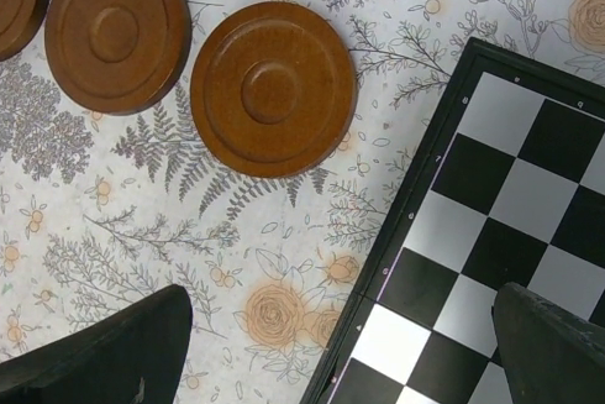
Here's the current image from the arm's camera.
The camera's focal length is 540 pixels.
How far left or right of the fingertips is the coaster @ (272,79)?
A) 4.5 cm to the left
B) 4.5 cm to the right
A
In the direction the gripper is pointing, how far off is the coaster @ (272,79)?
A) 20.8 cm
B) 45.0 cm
A
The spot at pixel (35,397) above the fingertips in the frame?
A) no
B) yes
A
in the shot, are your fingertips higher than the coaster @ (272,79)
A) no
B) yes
A
